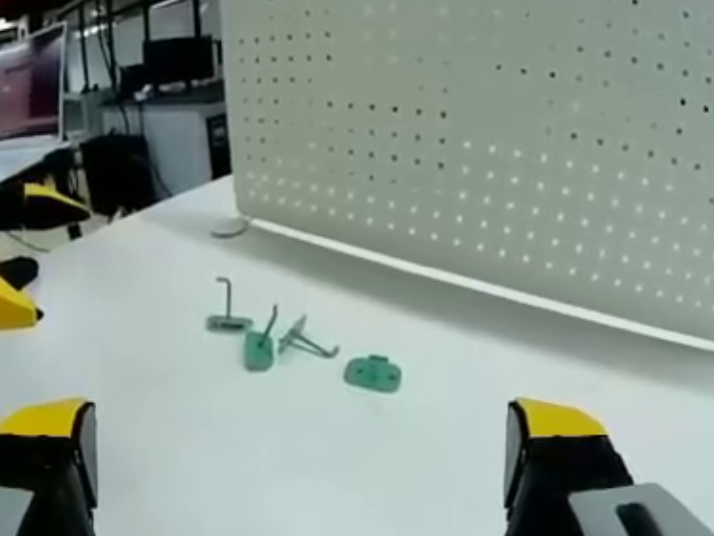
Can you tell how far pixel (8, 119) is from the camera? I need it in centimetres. 57
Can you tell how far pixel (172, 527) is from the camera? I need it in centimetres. 19
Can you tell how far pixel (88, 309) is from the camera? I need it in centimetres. 36
